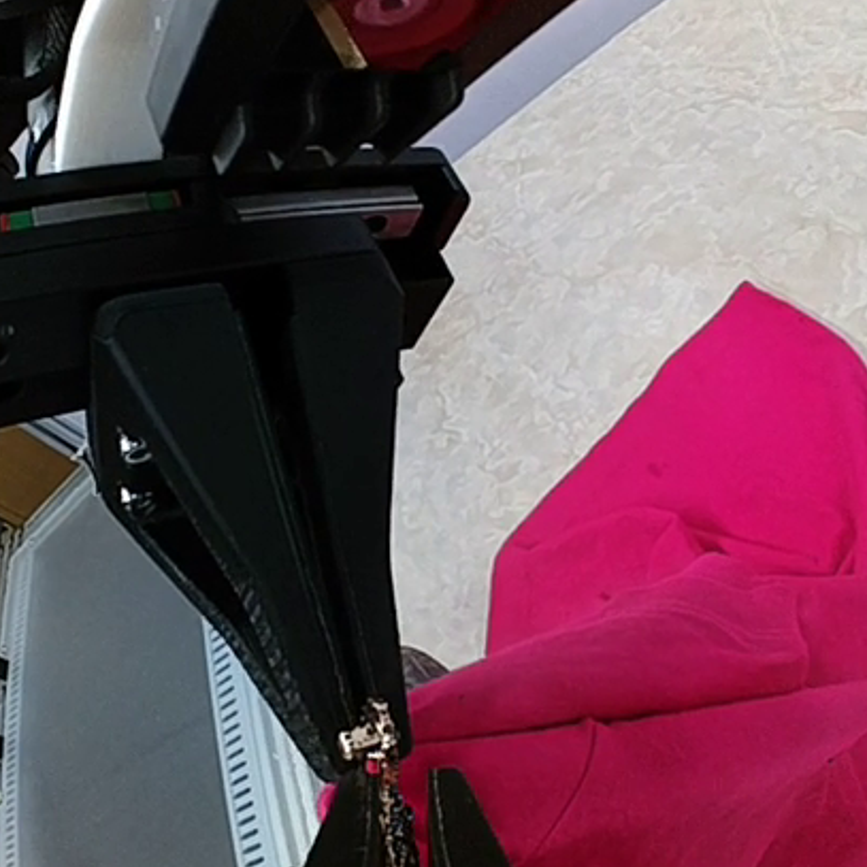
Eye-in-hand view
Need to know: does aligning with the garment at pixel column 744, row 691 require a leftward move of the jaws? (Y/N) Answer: N.
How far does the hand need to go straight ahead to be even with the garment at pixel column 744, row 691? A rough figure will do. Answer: Approximately 2 in.
